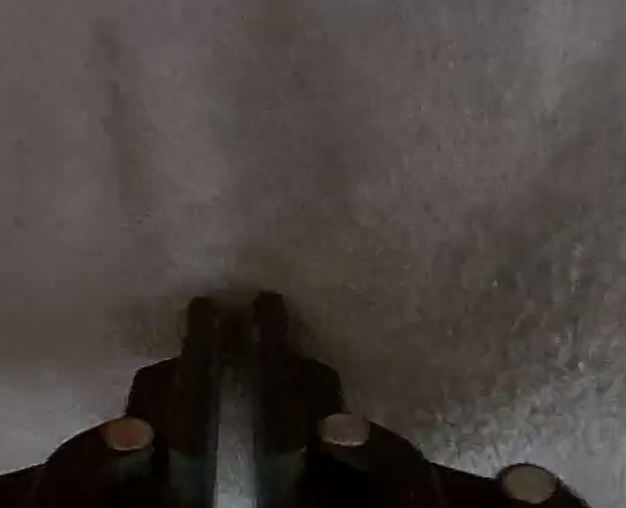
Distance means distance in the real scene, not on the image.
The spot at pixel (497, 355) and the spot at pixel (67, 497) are 89 millimetres apart.
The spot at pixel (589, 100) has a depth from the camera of 117 millimetres.
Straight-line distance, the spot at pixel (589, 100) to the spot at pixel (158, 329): 114 millimetres.
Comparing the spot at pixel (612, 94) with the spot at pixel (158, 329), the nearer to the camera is the spot at pixel (612, 94).
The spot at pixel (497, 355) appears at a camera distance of 124 millimetres.
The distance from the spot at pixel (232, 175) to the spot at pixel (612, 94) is 91 millimetres.
